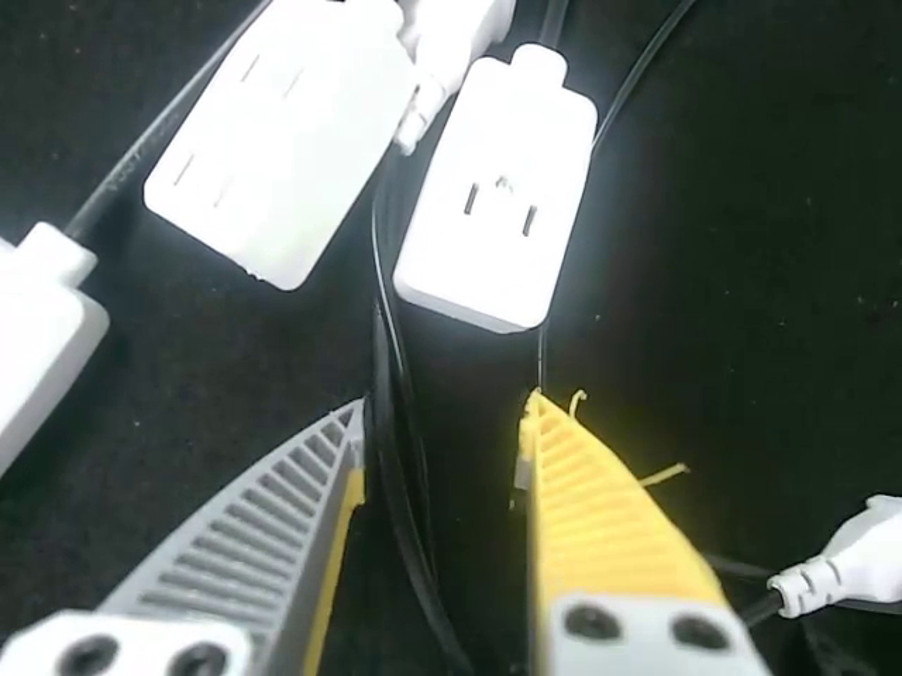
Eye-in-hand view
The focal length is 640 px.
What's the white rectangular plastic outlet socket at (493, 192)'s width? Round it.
3cm.
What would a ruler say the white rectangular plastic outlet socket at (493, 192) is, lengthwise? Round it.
6cm.
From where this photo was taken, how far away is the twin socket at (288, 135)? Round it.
12cm.
